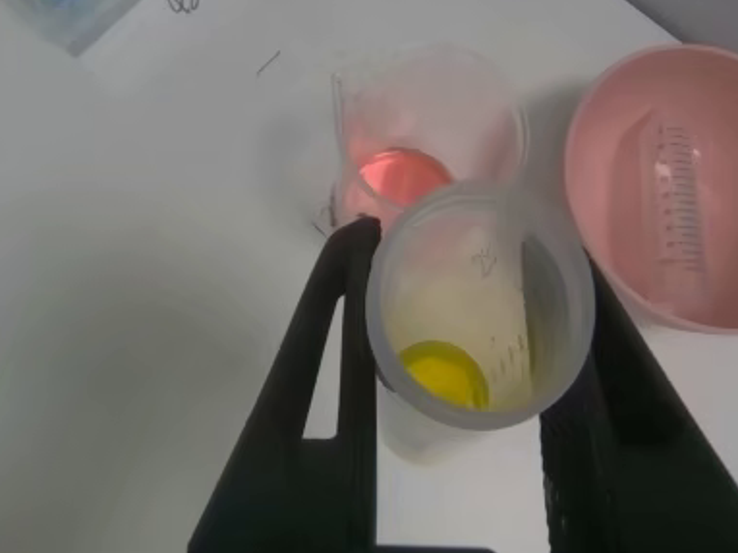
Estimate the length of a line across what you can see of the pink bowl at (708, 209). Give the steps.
Physical size ≈ 14.5 cm
Endpoints: (708, 47), (708, 331)
Apparent size = 331 - 47 = 284 px
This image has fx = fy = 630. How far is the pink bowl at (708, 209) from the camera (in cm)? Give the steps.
Depth = focal length * physical size / apparent size = 630 * 14.5 / 284 = 32.2 cm
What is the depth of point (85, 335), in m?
0.316
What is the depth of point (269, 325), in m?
0.330
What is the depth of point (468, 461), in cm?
32.7
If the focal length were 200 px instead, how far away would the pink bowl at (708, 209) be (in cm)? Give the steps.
Depth = focal length * physical size / apparent size = 200 * 14.5 / 284 = 10.2 cm
